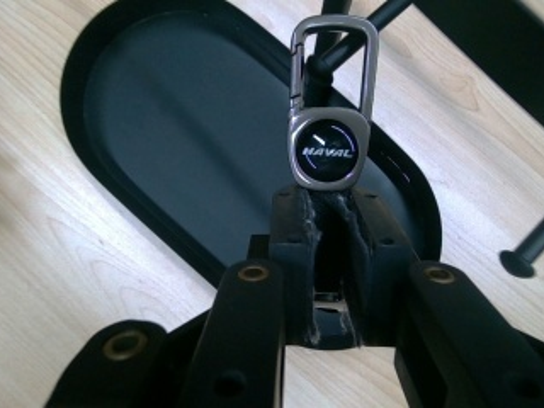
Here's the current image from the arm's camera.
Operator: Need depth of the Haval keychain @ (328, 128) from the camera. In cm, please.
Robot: I'd estimate 8.8 cm.
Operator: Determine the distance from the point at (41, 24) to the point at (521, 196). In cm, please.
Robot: approx 39.0 cm
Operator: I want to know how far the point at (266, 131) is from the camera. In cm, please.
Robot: It's roughly 27.8 cm from the lens.
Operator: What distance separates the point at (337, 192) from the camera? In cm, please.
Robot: It's roughly 9.6 cm from the lens.
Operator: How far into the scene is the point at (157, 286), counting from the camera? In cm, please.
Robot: Depth: 27.7 cm.
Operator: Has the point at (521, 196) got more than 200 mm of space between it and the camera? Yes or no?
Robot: Yes.
